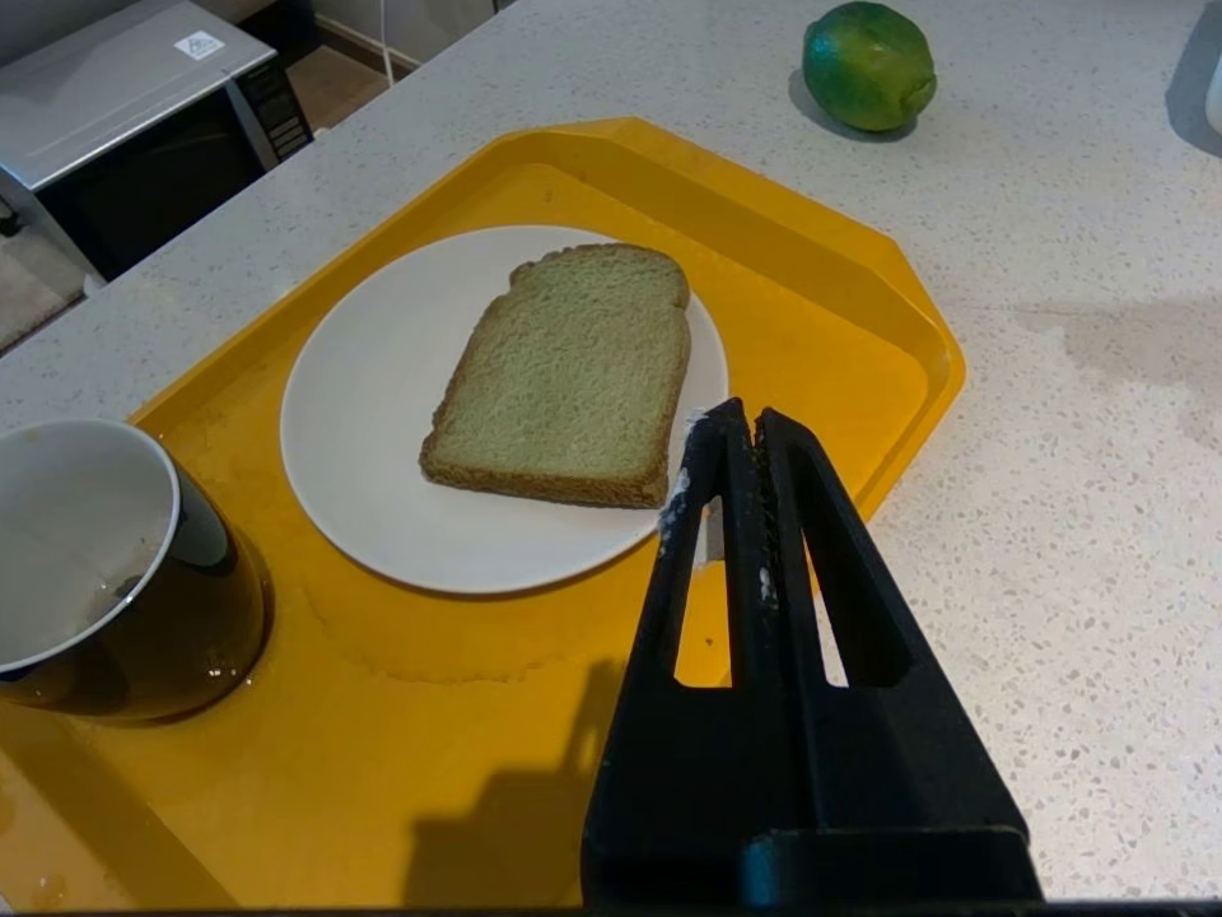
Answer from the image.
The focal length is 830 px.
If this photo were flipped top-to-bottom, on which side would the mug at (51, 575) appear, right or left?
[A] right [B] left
B
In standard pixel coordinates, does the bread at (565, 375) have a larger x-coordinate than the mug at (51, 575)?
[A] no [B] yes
B
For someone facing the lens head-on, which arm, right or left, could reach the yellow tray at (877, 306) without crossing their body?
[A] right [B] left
B
